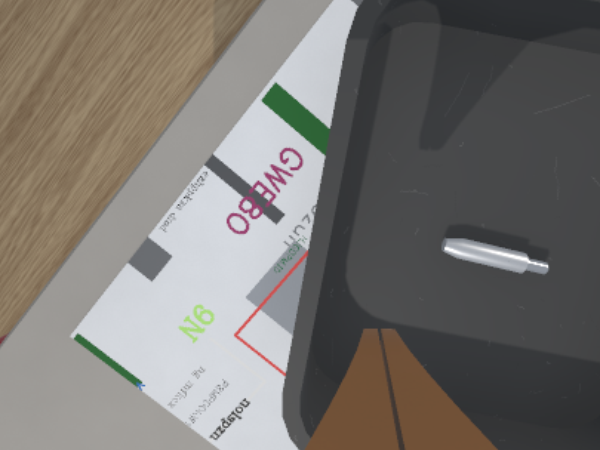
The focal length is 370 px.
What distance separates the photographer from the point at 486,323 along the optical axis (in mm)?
173

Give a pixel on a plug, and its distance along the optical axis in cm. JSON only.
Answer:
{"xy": [492, 255], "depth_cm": 15.7}

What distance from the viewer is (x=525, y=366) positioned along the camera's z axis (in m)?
0.17

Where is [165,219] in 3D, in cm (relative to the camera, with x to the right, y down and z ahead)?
(-6.3, -0.3, 18.6)

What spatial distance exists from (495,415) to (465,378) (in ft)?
0.08

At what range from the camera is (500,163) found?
0.512 ft

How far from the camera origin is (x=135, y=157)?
0.90m

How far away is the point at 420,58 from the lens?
0.15 m

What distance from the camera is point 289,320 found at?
0.621ft

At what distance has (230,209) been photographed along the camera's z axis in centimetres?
18.1

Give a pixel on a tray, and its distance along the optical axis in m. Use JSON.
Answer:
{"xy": [582, 182], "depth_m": 0.153}

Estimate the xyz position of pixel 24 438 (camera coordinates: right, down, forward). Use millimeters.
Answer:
(-147, 115, 227)

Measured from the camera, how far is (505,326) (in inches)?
6.77
